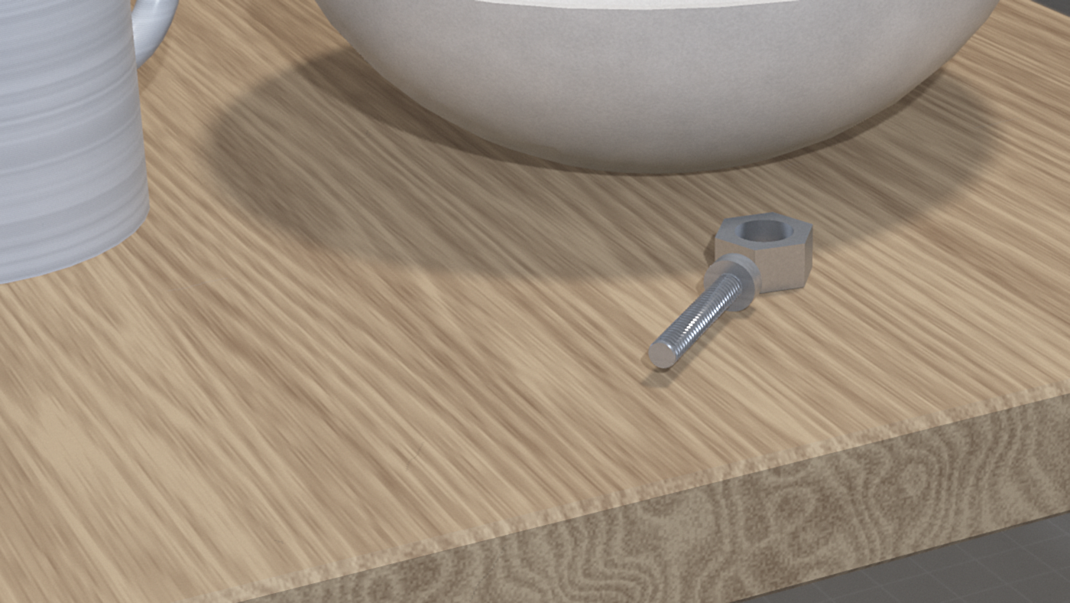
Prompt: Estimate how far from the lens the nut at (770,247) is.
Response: about 21.7 in

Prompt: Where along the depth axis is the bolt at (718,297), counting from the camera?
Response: about 21.0 in

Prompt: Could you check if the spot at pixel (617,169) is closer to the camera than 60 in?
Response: yes

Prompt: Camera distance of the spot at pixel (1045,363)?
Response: about 20.4 in

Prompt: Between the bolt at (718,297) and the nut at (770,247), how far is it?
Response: about 0.9 in

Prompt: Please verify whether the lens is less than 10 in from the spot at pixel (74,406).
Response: no

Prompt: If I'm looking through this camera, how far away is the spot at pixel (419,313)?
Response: about 21.7 in

